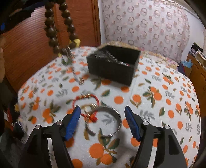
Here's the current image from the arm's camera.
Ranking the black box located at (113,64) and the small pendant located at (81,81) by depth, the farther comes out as the small pendant.
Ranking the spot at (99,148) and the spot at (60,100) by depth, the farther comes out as the spot at (60,100).
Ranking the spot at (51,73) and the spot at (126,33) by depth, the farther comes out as the spot at (126,33).
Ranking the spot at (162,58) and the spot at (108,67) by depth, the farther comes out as the spot at (162,58).
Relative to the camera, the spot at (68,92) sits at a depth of 0.192 m.
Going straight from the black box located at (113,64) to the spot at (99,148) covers 0.168 m.
